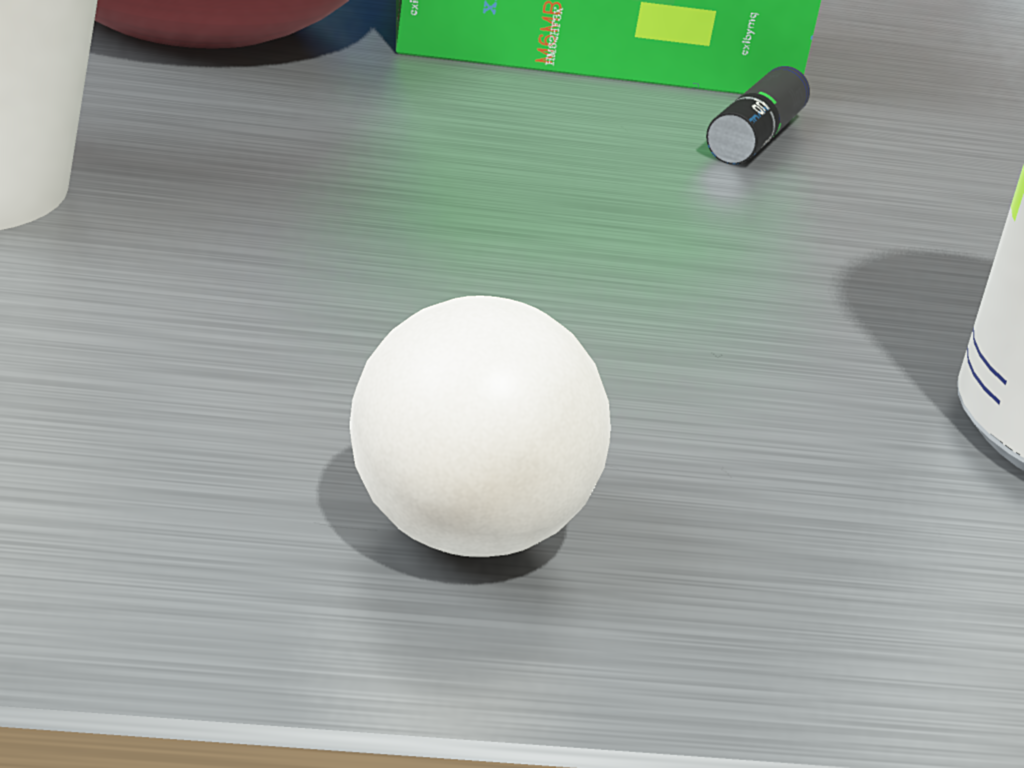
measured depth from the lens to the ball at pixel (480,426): 27.1 centimetres.
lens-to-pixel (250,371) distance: 33.9 centimetres.
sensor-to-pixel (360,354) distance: 35.1 centimetres.
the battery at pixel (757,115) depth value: 46.7 centimetres.
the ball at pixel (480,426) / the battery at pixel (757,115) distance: 22.3 centimetres.
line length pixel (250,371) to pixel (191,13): 15.7 centimetres.
